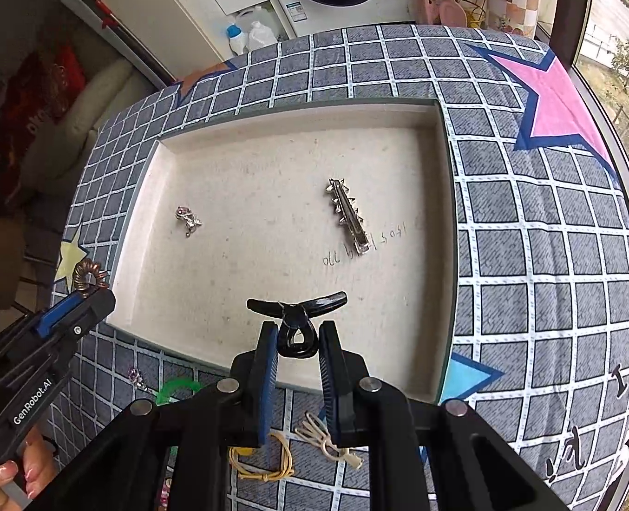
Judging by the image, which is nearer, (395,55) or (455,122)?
(455,122)

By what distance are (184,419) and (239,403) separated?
1.6 centimetres

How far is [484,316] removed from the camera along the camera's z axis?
0.166m

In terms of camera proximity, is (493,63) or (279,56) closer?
(493,63)

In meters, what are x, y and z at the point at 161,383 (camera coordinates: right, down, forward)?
(-0.142, 0.120, 0.221)

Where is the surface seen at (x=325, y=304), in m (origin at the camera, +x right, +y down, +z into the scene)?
(0.005, 0.022, 0.125)

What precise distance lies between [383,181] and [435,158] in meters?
0.048

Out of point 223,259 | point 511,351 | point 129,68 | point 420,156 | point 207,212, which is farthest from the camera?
point 129,68

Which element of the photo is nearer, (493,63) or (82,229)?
(493,63)

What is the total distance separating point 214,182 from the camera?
0.261m

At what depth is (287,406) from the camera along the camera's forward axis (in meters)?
0.187

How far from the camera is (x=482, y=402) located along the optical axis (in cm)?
14.9

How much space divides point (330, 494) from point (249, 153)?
30.3 cm

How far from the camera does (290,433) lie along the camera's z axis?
7.11 inches

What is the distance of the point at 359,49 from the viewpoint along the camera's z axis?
26.5cm

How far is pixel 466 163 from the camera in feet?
0.648

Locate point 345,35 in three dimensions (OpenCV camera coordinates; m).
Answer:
(0.043, -0.269, 0.273)

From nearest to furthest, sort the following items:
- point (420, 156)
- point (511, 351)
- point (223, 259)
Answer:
point (511, 351) < point (420, 156) < point (223, 259)

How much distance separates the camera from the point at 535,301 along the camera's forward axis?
6.09 inches

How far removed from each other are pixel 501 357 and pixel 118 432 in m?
0.206

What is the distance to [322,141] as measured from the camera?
238mm

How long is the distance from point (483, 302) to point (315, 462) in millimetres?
164

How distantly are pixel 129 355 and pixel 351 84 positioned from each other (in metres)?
0.364
